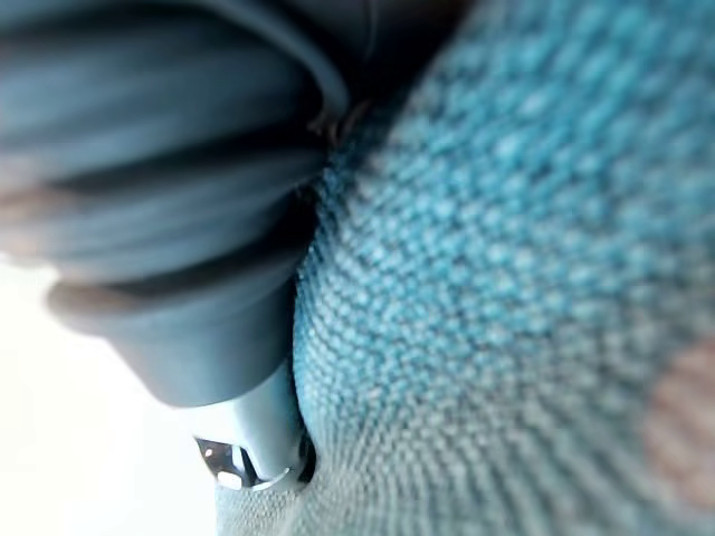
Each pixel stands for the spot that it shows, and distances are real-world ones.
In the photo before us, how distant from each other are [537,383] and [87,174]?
98 mm

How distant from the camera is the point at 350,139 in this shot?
0.065 meters

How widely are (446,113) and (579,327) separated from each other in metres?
0.048

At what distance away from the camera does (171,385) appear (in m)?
0.108

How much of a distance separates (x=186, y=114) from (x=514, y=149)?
0.064 m

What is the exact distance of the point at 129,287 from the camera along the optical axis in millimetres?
85

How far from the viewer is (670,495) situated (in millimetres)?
51

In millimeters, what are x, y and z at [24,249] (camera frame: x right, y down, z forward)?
(-61, -6, 62)

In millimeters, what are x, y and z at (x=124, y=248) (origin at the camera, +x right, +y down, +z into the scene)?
(-44, -7, 66)

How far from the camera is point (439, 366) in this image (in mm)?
90

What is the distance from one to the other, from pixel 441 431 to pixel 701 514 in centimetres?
4.8

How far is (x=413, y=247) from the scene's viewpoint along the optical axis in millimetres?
95

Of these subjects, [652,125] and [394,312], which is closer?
[652,125]

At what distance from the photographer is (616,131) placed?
0.063m

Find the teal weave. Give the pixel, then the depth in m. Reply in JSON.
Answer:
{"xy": [503, 279], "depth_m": 0.078}

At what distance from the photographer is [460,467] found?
79 mm

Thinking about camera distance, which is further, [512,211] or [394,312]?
[394,312]

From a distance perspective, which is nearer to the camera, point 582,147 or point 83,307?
point 582,147
